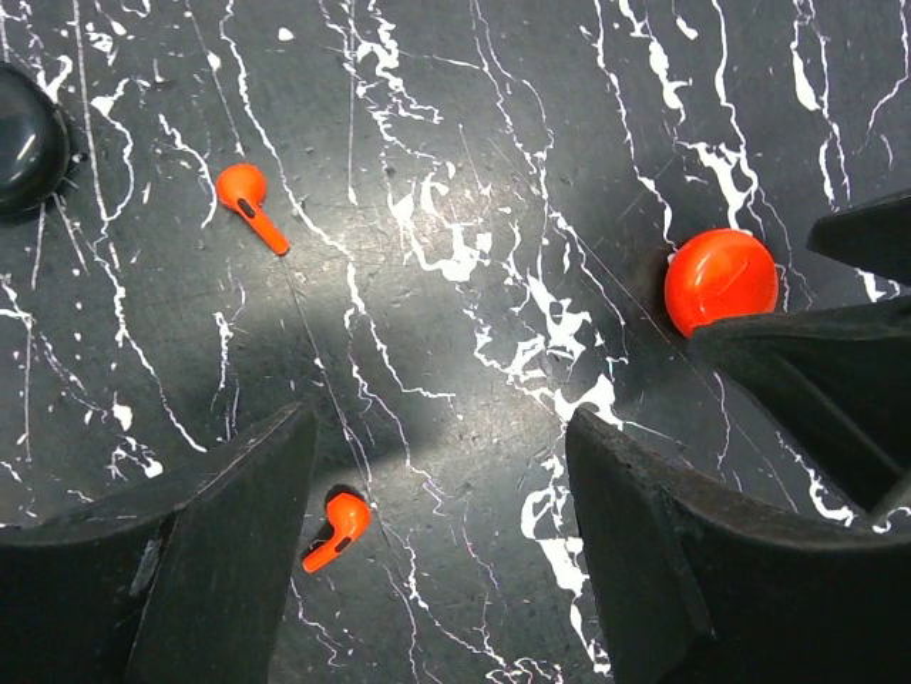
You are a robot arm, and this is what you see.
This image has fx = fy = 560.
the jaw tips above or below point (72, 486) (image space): above
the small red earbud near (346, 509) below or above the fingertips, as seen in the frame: below
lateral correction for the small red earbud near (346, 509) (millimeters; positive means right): -34
